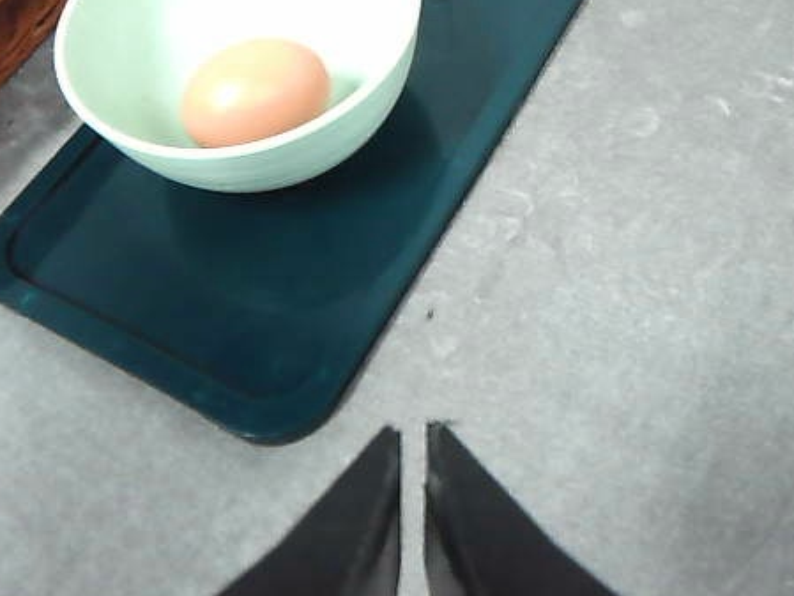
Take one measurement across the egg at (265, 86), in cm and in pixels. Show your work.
Real size ≈ 6.0 cm
Edges: (179, 115), (325, 66)
Apparent size = √((325 − 179)² + (115 − 66)²) = 154 px
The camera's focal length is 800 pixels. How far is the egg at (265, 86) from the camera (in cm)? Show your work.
Depth = focal length × real size / apparent size = 800 × 6.0 / 154 = 31.2 cm
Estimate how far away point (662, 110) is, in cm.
32.2
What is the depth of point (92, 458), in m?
0.28
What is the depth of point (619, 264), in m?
0.29
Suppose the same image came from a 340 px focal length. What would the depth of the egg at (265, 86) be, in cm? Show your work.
Depth = focal length × real size / apparent size = 340 × 6.0 / 154 = 13.2 cm
